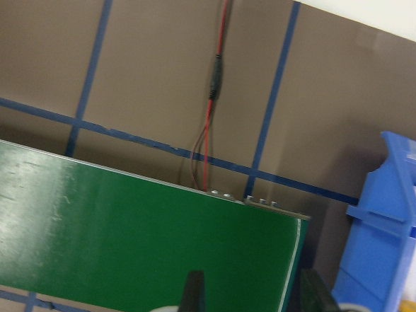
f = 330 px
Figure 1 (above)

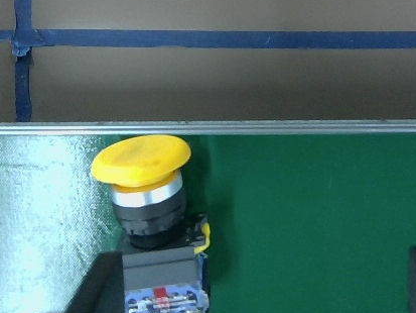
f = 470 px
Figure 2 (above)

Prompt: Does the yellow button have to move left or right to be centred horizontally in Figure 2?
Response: right

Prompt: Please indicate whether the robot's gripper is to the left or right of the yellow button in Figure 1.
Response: left

